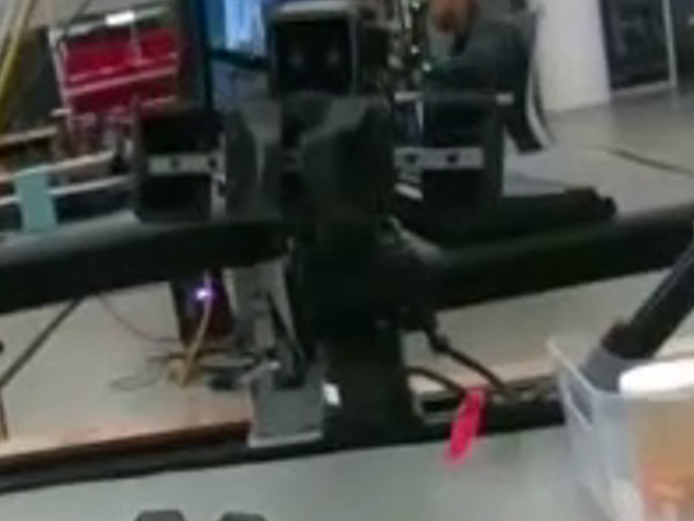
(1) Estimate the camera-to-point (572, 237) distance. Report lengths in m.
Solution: 0.740
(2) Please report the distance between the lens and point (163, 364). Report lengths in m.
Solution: 0.764
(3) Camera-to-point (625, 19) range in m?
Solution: 4.597
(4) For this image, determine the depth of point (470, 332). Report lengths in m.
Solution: 0.728
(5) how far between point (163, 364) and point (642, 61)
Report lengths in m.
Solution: 4.121
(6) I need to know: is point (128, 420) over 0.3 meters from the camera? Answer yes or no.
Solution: Yes.
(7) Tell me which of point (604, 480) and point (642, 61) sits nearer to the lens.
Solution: point (604, 480)
